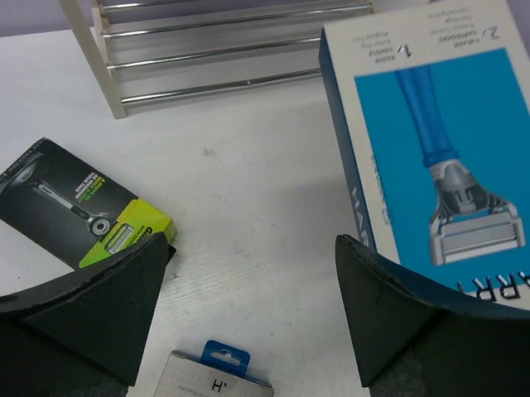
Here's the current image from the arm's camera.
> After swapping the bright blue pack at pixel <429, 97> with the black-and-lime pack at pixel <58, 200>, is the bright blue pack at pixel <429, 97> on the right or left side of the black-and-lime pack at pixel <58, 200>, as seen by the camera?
Left.
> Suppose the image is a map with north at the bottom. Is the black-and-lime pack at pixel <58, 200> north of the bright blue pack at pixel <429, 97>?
Yes.
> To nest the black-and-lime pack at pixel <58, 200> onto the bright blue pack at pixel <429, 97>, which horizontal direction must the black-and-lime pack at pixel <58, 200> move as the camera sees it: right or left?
Right.
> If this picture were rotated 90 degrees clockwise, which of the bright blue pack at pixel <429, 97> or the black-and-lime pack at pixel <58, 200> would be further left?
The black-and-lime pack.
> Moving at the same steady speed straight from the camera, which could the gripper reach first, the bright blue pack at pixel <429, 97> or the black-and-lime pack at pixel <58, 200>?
The bright blue pack.
